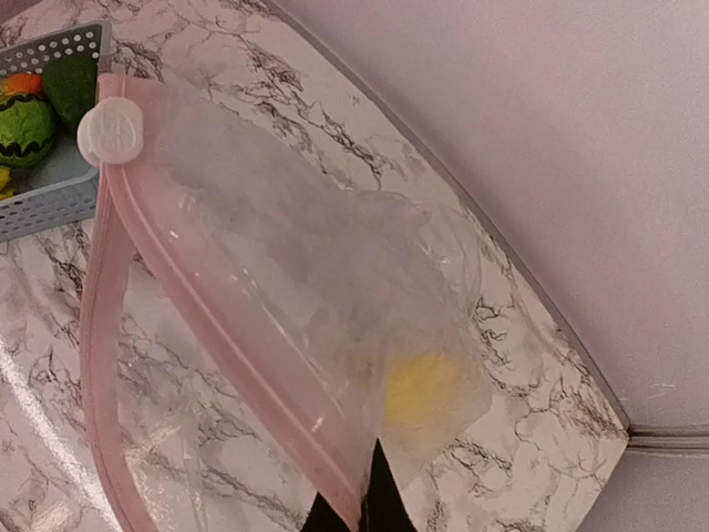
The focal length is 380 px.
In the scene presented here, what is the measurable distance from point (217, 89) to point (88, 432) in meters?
0.39

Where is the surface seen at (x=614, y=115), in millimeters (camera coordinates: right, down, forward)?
(241, -132, 266)

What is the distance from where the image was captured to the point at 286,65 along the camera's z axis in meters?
0.43

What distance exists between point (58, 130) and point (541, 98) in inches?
20.21

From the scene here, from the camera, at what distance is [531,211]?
40.5 cm

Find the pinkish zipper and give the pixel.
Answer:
(103, 288)

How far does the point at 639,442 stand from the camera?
0.42 meters

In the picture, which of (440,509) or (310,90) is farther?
(310,90)

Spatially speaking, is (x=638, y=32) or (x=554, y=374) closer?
(x=638, y=32)

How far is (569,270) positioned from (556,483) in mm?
268

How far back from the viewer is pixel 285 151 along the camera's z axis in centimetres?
39.9

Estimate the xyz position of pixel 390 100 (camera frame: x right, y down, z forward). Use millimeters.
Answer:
(58, -208, 457)

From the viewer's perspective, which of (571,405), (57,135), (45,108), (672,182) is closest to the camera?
(672,182)

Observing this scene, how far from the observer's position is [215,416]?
305 millimetres

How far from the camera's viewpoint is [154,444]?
0.28 m

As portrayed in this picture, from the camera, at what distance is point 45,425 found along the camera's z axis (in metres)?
0.25

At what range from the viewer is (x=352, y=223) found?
40.2 cm

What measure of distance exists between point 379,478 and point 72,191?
31.5 cm
